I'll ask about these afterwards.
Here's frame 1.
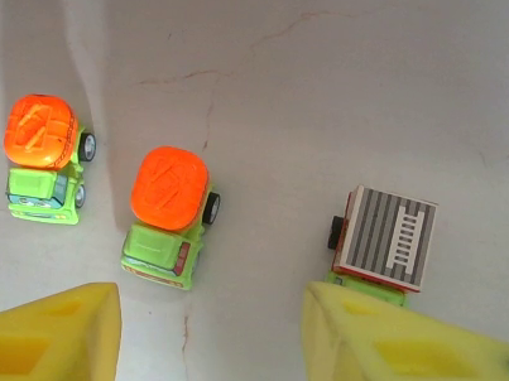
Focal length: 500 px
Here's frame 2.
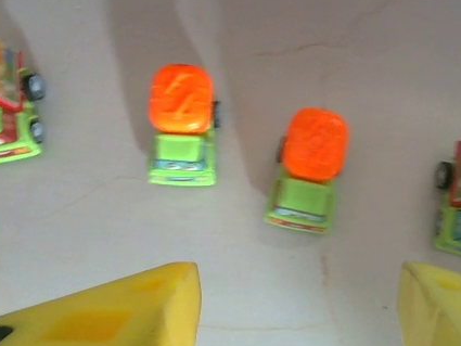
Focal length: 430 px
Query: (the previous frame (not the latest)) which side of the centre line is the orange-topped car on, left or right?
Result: Left
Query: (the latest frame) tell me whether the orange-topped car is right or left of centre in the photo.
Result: Right
